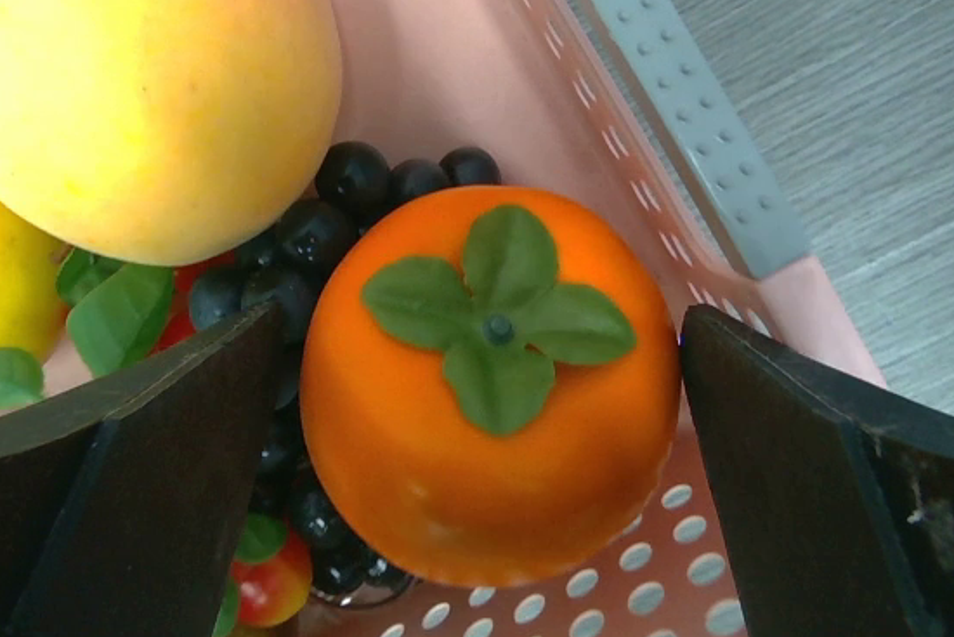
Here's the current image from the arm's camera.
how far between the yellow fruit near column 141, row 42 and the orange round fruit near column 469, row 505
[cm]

About 10.0 cm

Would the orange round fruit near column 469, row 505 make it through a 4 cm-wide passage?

No

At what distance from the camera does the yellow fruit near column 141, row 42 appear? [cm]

About 12.1 cm

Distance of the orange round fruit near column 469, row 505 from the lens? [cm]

About 11.5 cm

